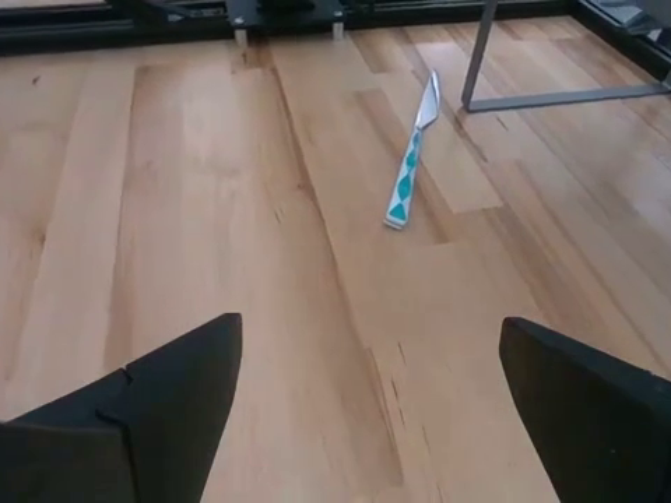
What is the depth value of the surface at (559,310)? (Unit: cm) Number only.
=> 27.2
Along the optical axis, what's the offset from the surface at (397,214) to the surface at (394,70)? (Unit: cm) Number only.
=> 15.3
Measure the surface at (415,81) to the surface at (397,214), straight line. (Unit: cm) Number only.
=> 20.4
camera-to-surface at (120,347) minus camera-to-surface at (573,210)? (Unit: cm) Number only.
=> -8.3
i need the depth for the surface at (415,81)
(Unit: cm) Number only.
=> 44.9
